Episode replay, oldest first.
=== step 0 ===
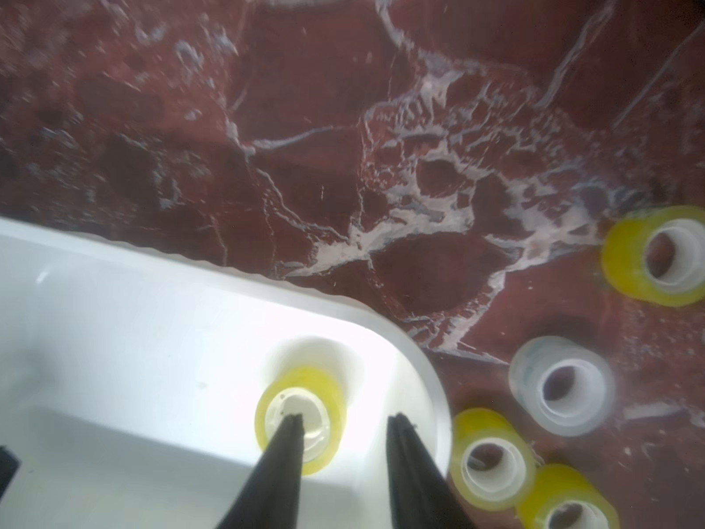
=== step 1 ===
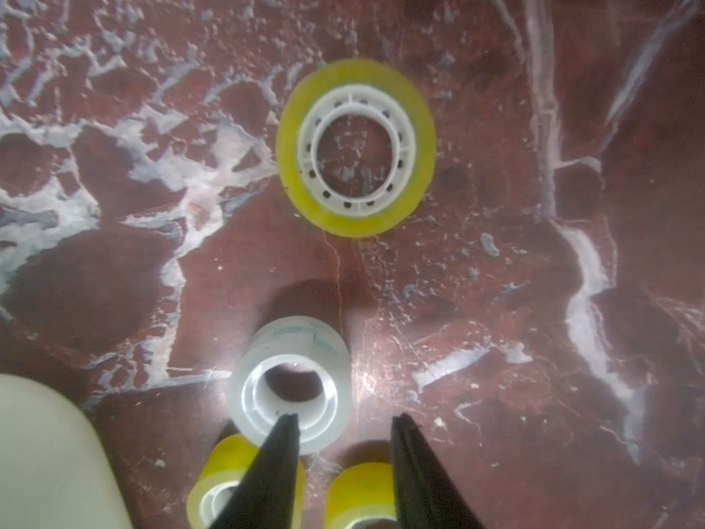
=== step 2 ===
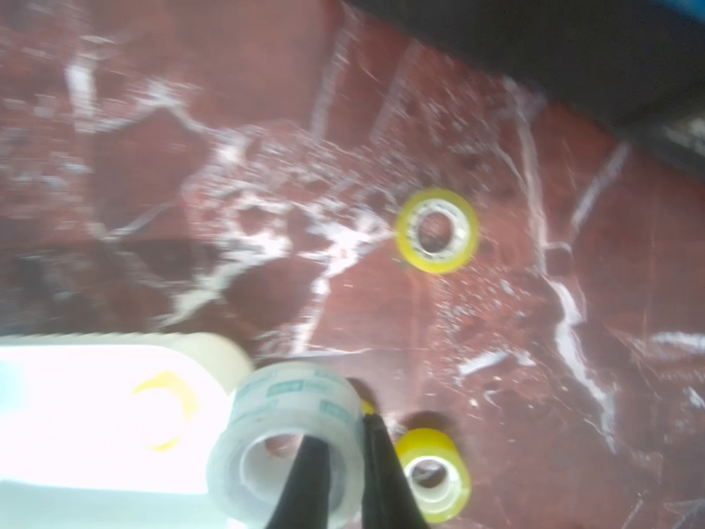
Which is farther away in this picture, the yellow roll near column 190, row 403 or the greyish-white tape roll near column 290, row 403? yellow roll
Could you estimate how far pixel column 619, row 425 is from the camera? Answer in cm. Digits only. 20.2
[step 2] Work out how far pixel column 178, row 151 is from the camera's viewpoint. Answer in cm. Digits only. 20.7
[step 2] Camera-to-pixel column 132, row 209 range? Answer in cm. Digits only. 21.1
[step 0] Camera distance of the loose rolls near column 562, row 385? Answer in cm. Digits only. 18.2
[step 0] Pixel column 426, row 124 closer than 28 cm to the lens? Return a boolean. true
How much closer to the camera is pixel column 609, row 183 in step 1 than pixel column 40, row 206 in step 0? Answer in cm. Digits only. 6.0
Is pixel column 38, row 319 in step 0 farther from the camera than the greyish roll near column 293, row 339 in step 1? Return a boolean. true
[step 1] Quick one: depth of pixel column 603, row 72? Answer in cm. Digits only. 10.3
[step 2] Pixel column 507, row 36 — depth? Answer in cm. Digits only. 15.4
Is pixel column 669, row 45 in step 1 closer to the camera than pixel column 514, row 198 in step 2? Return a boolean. true
